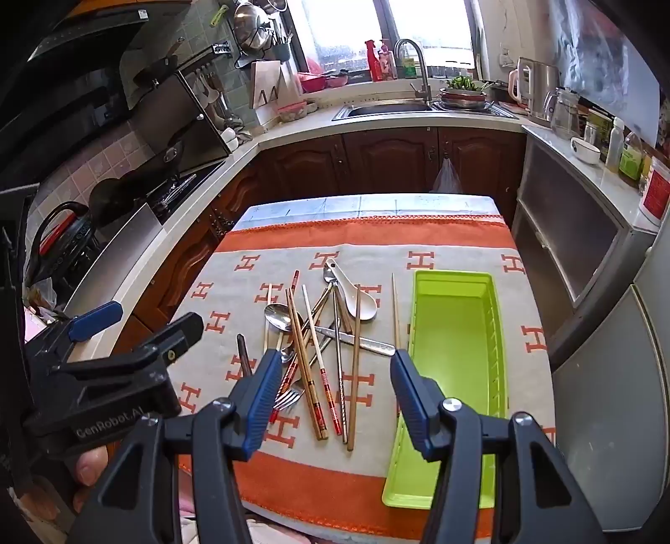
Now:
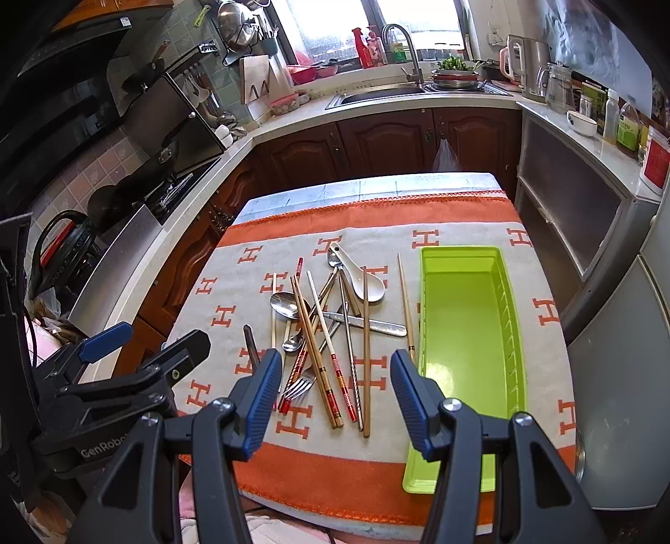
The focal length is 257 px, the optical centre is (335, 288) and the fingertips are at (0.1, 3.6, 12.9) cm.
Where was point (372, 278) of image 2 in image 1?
[366, 296]
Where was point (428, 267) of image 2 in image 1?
[420, 289]
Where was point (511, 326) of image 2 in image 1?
[497, 352]
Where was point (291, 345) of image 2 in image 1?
[282, 356]
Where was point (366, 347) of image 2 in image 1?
[355, 364]
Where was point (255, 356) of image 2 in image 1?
[246, 364]
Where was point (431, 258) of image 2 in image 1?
[424, 281]
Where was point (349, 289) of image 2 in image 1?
[342, 306]
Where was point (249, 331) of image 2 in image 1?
[242, 340]
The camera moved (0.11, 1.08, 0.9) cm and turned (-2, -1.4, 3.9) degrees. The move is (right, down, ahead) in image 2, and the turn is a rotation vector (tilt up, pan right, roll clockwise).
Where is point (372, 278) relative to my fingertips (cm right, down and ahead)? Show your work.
In image 1: (366, 296)
Lens distortion: small
Corrected for the turn = (366, 296) rotated by (2, 1.4, -3.9) degrees = (373, 285)
Shift in y = 285 - 278 = 7 px, too small to triangulate
Estimated depth ≈ 37.6 cm
Right of the camera = (x - centre x) × depth / focal length = (372 - 335) × 37.6 / 257 = 5.4 cm
Down from the camera = (y - centre y) × depth / focal length = (278 - 288) × 37.6 / 257 = -1.5 cm
Offset = (right, down, depth) - fingertips = (5.4, -1.5, 37.6) - (0.1, 3.6, 12.9) = (5.3, -5.1, 24.7) cm
Is that point where the fingertips would close? no
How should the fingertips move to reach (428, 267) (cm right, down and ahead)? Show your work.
In image 1: (420, 289)
Lens distortion: small
Corrected for the turn = (420, 289) rotated by (2, 1.4, -3.9) degrees = (427, 274)
Shift in y = 274 - 267 = 7 px, too small to triangulate
Estimated depth ≈ 35.3 cm
Right of the camera ≈ 13.3 cm
Down from the camera ≈ -3.0 cm
Offset = (right, down, depth) - fingertips = (13.3, -3.0, 35.3) - (0.1, 3.6, 12.9) = (13.2, -6.6, 22.4) cm
Is that point where the fingertips would close? no
